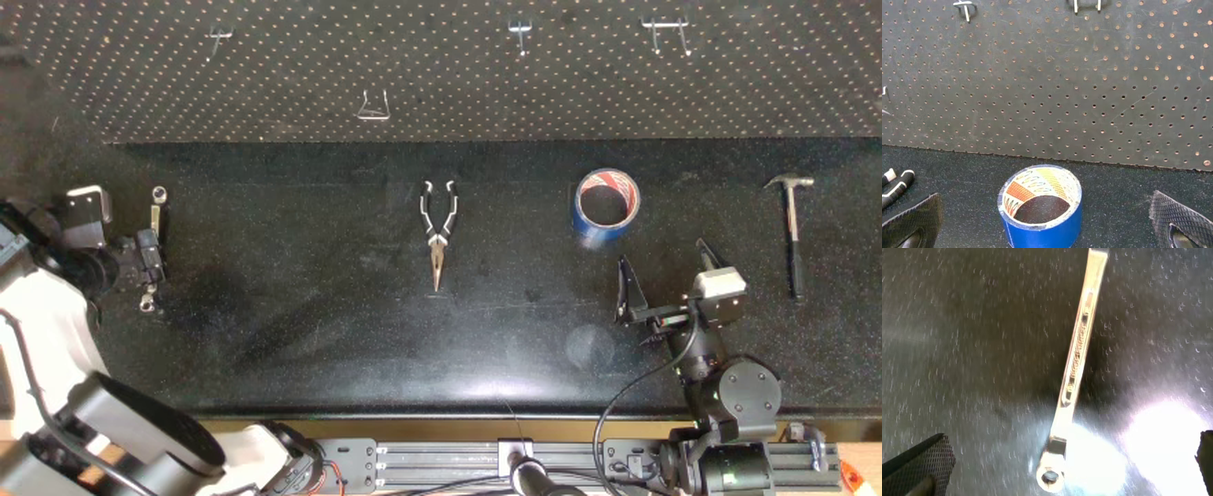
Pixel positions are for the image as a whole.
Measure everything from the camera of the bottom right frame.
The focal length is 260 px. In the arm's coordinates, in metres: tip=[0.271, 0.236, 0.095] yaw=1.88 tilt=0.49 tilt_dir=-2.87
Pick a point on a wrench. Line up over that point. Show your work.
Wrench: at (1080, 347)
Spot straight below the gripper: (1074, 406)
Error right in the picture ≈ 0.003 m
Error up in the picture ≈ 0.043 m
Picture right, in the arm's axes = (cos(yaw), sin(yaw)) = (cos(1.88), sin(1.88)) = (-0.304, 0.953)
Picture up, in the arm's axes = (-sin(yaw), cos(yaw)) = (-0.953, -0.304)
Move = error right * picture right + error up * picture up = 0.003 * (-0.304, 0.953) + 0.043 * (-0.953, -0.304) = (-0.042, -0.010) m
Goal = tip + move = (0.271, 0.236) + (-0.042, -0.010) = (0.229, 0.226) m
Distance to move = sqrt((-0.042)^2 + (-0.010)^2) = 0.043 m
Lined up before moving (within 0.02 m)? 0.043 >= 0.02, so no
